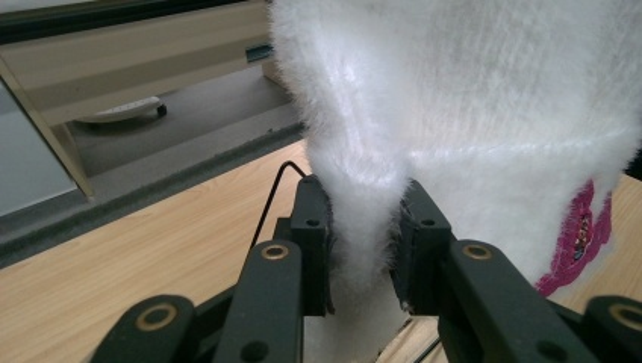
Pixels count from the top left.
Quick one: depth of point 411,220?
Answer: 8.0 cm, roughly.
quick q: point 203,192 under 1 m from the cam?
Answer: yes
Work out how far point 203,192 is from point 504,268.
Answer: They're about 45.3 cm apart.
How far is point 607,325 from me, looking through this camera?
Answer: Depth: 5.1 cm.
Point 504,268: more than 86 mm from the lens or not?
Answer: no
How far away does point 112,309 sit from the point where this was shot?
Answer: Close to 33.8 cm.
